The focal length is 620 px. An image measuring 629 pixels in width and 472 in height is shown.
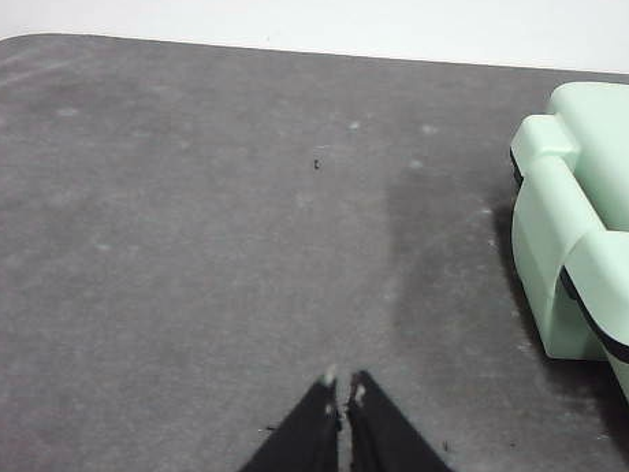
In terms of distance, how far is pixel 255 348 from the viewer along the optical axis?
0.293 meters

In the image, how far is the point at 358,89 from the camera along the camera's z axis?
23.53 inches

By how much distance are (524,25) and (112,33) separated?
1.456 feet

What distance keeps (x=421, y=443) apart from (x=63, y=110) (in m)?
0.500

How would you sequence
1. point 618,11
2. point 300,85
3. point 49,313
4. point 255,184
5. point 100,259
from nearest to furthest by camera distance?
1. point 49,313
2. point 100,259
3. point 255,184
4. point 300,85
5. point 618,11

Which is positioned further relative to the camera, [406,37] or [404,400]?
[406,37]

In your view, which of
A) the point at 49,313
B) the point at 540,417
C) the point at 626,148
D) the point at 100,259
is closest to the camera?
the point at 540,417

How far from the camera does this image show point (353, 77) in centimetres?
62.5

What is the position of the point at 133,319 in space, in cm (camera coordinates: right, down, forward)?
(-8.8, 4.1, 30.7)

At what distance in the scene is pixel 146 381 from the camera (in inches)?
10.79

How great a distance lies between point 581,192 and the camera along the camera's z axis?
284 mm

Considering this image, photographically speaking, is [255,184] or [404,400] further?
[255,184]

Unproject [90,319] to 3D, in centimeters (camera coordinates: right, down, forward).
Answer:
(-10.7, 4.0, 30.6)

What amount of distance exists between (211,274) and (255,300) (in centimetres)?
3.3

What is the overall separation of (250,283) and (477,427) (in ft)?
0.456

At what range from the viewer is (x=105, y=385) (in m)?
0.271

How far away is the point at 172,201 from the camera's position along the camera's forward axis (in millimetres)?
403

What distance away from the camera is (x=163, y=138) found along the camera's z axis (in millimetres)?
483

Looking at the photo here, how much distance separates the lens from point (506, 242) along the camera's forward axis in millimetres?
378

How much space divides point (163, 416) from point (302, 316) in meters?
0.086

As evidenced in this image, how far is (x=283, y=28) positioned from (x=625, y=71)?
15.19 inches

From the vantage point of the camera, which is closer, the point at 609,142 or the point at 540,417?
the point at 540,417

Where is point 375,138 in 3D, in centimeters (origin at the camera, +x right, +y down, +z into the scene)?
(4.9, -7.9, 50.1)
